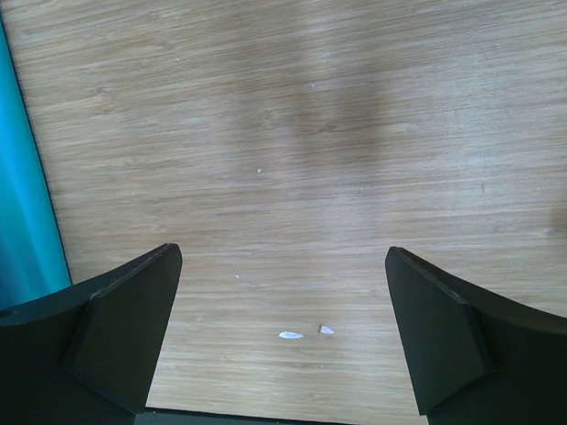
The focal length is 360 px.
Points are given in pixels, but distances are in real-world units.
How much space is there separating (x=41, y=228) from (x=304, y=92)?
0.718 feet

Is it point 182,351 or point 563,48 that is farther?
point 182,351

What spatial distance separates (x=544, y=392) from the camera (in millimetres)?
60

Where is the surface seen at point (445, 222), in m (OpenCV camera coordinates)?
(0.096, 0.006, 0.211)

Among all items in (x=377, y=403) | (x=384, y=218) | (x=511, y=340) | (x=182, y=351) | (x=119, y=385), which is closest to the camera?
(x=511, y=340)

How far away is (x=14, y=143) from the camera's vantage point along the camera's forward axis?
0.812 feet

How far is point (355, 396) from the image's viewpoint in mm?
282

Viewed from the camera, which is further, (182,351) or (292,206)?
(182,351)

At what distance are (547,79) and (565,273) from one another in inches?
4.46

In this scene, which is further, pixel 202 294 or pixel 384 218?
pixel 202 294

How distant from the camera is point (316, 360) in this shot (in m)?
0.276

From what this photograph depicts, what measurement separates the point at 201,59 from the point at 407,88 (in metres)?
0.115

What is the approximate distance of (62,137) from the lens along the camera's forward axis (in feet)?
0.798

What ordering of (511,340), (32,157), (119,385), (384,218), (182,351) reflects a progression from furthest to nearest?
(182,351)
(32,157)
(384,218)
(119,385)
(511,340)

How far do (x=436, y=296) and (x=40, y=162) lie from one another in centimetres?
27.2

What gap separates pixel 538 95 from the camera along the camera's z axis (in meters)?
0.176

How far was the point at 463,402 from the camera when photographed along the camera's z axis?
3.32 inches

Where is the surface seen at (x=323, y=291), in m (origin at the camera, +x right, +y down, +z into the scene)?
(0.028, 0.055, 0.248)

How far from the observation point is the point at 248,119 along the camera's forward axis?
0.212 meters

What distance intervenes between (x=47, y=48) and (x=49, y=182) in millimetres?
93

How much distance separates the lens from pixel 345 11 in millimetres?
179

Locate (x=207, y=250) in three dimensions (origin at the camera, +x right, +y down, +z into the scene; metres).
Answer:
(-0.054, 0.027, 0.255)

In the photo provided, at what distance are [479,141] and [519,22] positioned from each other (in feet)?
0.188
